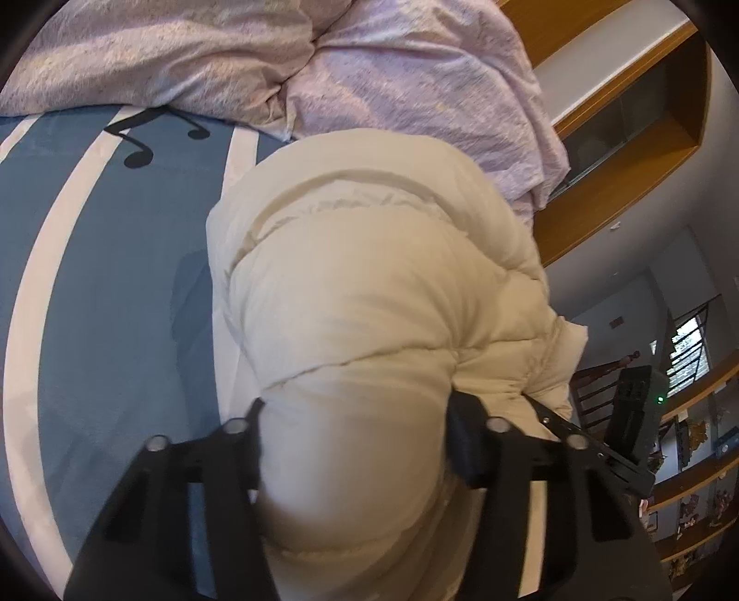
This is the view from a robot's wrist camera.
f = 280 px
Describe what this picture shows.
A gripper's black jaws are around a cream puffy padded garment lying on a blue and white striped sheet, with a crumpled pale pink floral cover behind it and a room with wooden shelves to the right.
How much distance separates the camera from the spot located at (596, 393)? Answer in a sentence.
The spot located at (596, 393) appears at a camera distance of 113.8 inches.
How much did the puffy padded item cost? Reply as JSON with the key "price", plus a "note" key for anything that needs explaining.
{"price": null, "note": "The price can't be told from the photo."}
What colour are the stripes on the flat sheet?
White
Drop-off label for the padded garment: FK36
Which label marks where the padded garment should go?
The padded garment should go to the place labelled FK36.
